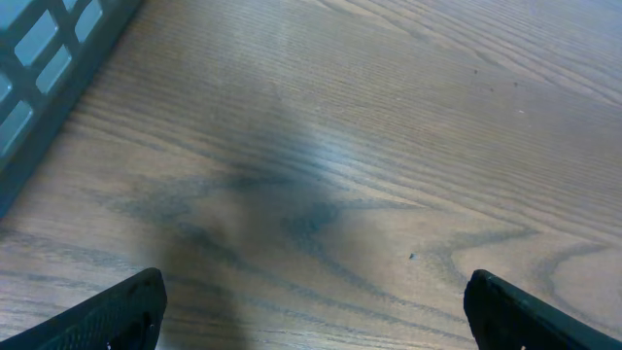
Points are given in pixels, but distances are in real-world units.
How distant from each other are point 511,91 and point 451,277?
21.9cm

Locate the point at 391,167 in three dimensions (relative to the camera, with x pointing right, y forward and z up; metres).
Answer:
(0.063, 0.256, 0.006)

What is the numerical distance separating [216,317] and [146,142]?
121mm

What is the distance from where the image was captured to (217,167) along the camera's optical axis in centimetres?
21.6

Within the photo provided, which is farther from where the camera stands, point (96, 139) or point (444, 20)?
point (444, 20)

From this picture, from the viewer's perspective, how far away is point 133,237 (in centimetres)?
18.8

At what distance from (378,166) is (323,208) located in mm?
60

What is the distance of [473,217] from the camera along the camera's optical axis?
0.857 feet

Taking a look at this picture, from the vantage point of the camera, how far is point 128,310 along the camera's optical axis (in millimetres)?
79

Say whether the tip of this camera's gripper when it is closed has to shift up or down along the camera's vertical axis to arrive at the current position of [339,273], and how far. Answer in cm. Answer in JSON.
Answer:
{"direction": "down", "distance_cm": 3.3}

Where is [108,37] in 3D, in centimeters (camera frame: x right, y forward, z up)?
(-13.8, 21.0, 9.3)

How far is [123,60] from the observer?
8.82 inches

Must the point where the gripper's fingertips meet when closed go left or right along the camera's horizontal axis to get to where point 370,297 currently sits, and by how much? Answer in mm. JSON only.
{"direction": "right", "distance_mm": 40}

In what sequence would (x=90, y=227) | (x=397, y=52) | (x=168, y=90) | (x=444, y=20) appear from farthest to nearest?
(x=444, y=20) → (x=397, y=52) → (x=168, y=90) → (x=90, y=227)

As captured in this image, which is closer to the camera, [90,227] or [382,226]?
[90,227]

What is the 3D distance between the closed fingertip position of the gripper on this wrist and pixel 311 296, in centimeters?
11.7

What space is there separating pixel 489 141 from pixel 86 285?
332mm

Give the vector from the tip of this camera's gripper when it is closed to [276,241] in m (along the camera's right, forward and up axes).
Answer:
(-0.023, 0.115, -0.010)

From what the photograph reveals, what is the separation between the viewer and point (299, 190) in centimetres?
22.7

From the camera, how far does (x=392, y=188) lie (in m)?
0.249

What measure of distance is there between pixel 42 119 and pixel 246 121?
0.386 feet

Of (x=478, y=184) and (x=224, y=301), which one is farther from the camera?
(x=478, y=184)

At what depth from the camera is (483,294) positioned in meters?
0.087

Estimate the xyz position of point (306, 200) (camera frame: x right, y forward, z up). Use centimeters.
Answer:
(-0.5, 22.6, -1.8)

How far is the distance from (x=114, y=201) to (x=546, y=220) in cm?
34.5

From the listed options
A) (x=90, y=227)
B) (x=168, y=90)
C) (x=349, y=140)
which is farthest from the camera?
(x=349, y=140)

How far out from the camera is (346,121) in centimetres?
26.0
